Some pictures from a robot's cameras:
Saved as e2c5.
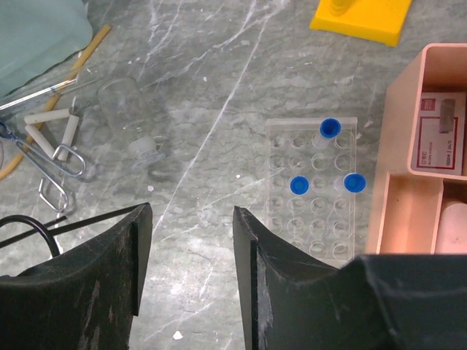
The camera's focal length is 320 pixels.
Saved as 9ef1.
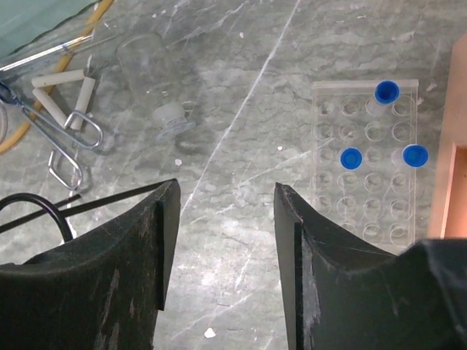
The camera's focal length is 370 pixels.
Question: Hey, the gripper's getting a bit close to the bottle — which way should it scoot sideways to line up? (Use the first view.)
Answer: left

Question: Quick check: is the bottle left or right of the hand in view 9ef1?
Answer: left

